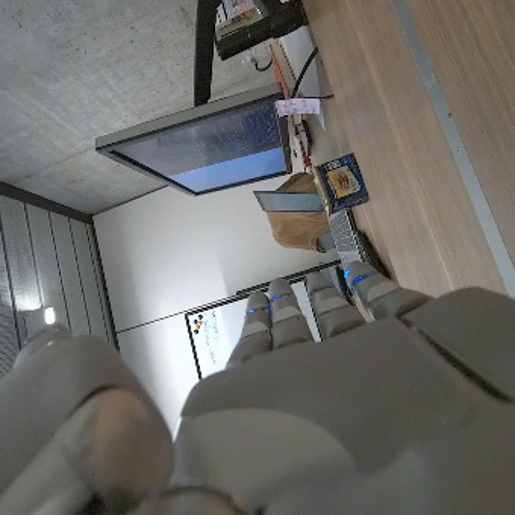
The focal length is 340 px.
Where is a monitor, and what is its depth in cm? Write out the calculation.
Position in the image: (211, 149)
Endpoints: (134, 168), (285, 127)
Span in pixels = sqrt((285 - 134)**2 + (168 - 127)**2) = 156 px
Real span ~ 36.1 cm
Distance = focal length * real span / span in pixels = 340 * 36.1 / 156 = 78.7 cm
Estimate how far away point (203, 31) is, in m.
0.808
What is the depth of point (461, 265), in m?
0.305
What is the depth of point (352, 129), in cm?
50.7
